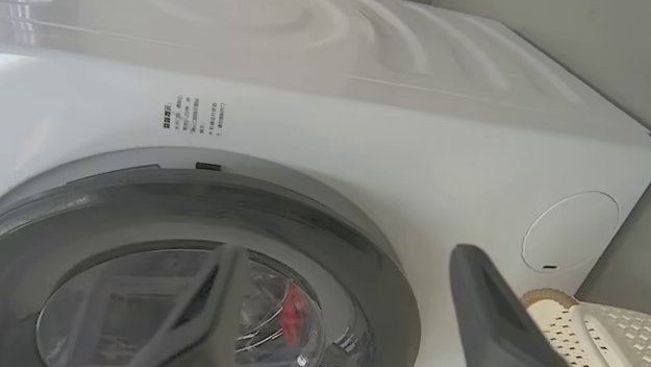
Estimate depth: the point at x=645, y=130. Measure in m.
Around 0.54 metres.
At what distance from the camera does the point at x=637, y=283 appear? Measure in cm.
Around 54 centimetres.
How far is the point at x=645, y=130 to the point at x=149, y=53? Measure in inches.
Around 20 inches.
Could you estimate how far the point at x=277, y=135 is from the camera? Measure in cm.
Around 43 centimetres.
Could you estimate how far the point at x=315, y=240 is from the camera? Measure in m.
Around 0.43 metres.
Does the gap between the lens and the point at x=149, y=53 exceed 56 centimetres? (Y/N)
N.
